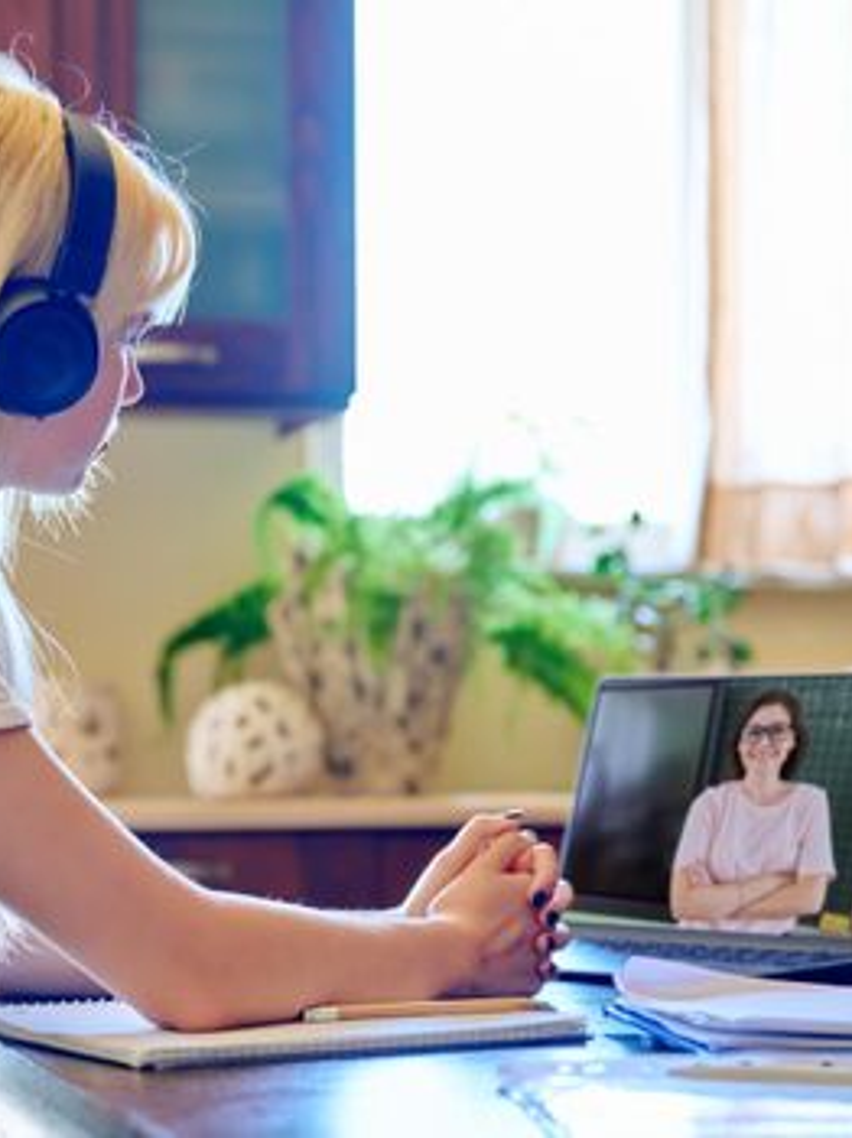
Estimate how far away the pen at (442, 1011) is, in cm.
133.0
